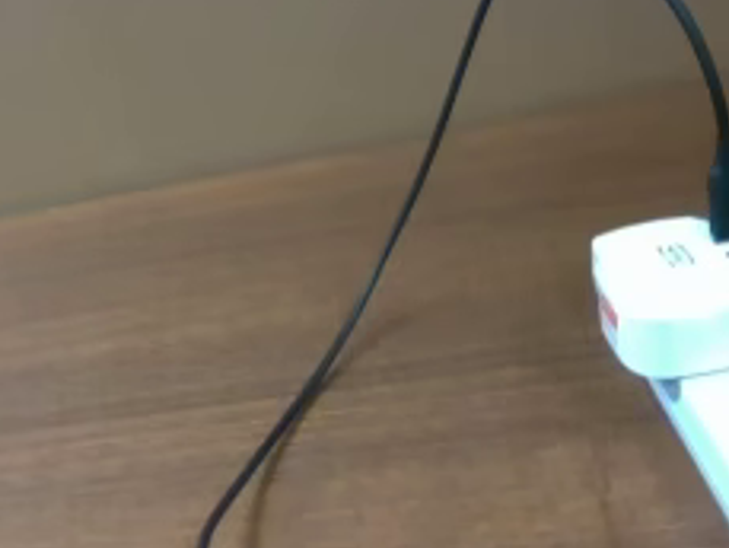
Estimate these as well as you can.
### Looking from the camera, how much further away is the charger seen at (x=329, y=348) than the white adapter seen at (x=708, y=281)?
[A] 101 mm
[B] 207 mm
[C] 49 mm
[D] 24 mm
A

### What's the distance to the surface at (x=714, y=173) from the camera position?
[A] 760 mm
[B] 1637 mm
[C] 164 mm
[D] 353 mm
D

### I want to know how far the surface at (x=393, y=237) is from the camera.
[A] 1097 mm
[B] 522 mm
B

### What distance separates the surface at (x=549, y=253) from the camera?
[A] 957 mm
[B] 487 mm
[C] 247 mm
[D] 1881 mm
B

